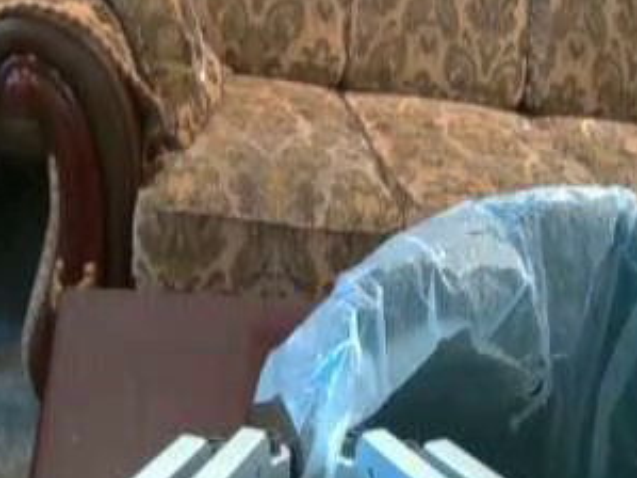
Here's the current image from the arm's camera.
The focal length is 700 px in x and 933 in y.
Operator: How far does the point at x=456, y=99 lie from the point of view of this shot? I need it in m. Number only.
Robot: 1.87
Operator: The point at x=56, y=321: less than 1.3 metres from camera?
Robot: yes
Operator: From the camera, how far is the point at x=22, y=214? I need it in m. Number only.
Robot: 1.29
